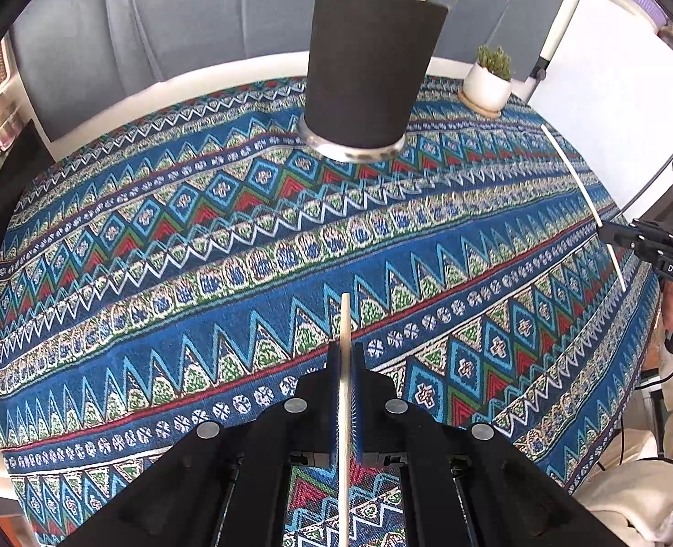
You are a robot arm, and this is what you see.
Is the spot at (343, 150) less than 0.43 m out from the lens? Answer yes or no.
yes

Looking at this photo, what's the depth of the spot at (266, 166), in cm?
The camera is 23 cm from the spot at (266, 166).

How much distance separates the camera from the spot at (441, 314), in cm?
Maybe 19 cm.

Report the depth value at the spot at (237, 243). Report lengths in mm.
I'd estimate 194 mm.

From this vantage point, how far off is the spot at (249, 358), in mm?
Somewhere near 159 mm.

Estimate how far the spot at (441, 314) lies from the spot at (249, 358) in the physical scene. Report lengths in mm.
roughly 132 mm

